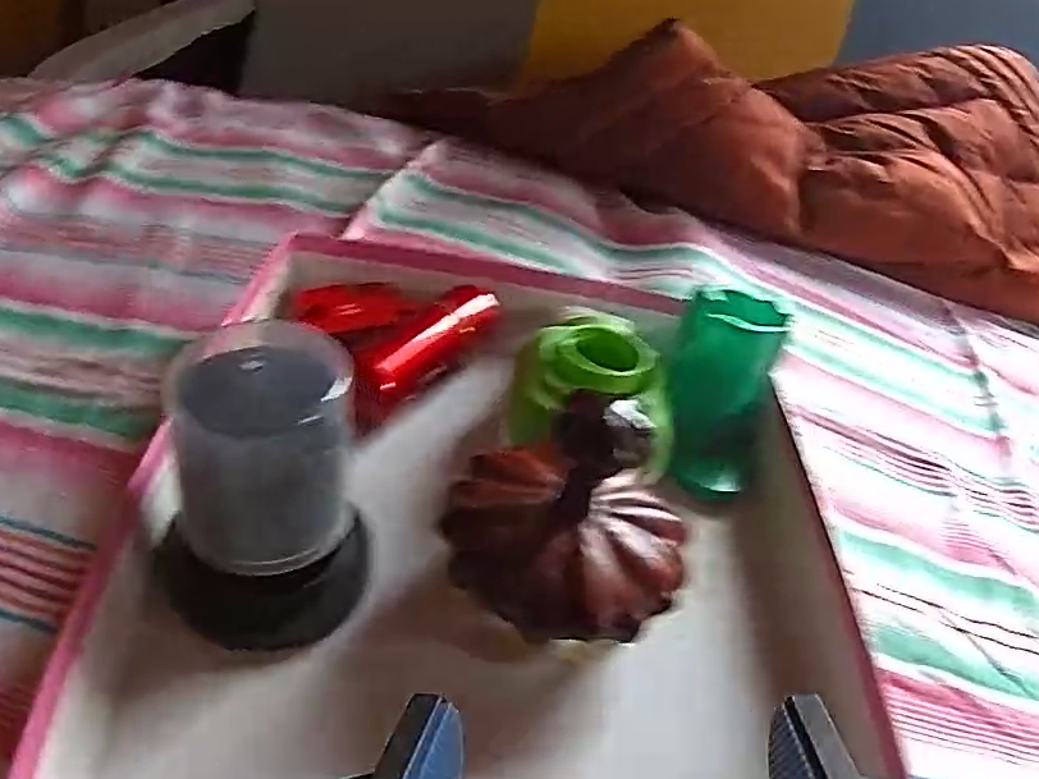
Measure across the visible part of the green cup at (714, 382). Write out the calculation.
Real span ≈ 7.3 cm
Endpoints: (684, 491), (741, 291)
Span in the image = √((741 − 684)² + (491 − 291)²) = 208 px
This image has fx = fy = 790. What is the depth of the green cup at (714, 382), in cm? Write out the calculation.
Depth = focal length × real span ÷ span in the image = 790 × 7.3 ÷ 208 = 27.7 cm
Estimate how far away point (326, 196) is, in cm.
36.0
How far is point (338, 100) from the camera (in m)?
0.892
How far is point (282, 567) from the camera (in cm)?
17.1
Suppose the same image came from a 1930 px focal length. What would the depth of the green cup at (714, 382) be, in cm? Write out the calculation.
Depth = focal length × real span ÷ span in the image = 1930 × 7.3 ÷ 208 = 67.7 cm
